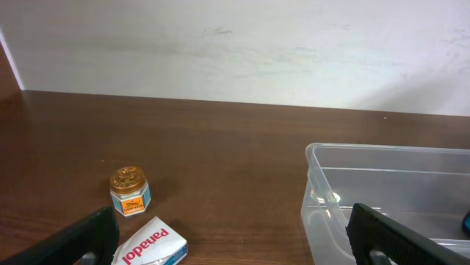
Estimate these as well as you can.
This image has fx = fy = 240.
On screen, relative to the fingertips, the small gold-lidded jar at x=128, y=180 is higher.
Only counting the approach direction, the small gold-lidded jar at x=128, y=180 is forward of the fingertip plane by 152 mm.
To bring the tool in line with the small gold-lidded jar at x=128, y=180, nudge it left.
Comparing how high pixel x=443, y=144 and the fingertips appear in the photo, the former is higher.
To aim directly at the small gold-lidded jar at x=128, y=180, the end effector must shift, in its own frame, down.
